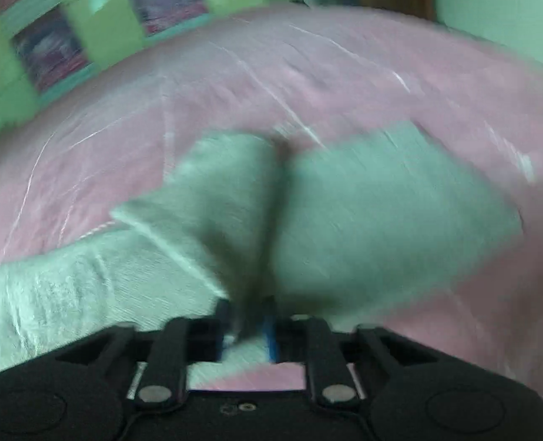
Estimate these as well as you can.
Of the pair point x=116, y=165 and the pants near x=382, y=206, the one farther out is point x=116, y=165.
The bed sheet near x=340, y=72 appears at a camera distance of 36.2 centimetres.
Point x=184, y=136 sits deeper in the scene than point x=100, y=284, by 14.6 centimetres.
The straight-line distance between the pants near x=382, y=206 and point x=100, y=284 is 20.6 centimetres.
